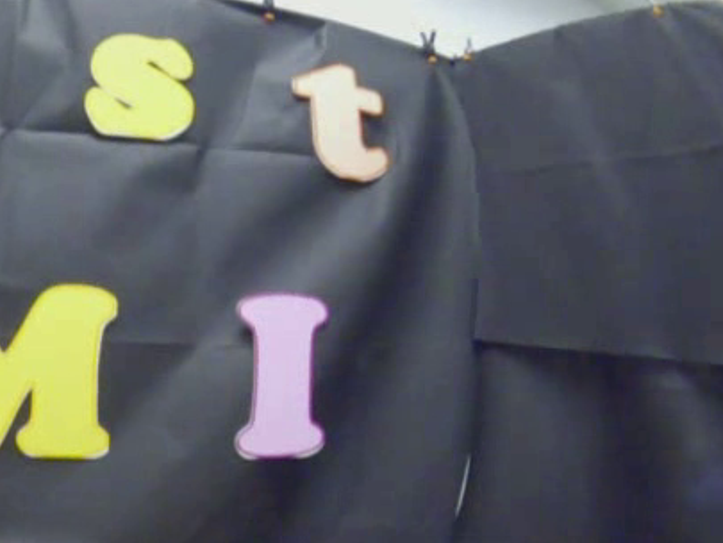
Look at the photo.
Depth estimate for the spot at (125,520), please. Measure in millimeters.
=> 749
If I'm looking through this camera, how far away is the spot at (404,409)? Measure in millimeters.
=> 1055
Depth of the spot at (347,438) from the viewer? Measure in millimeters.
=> 1001
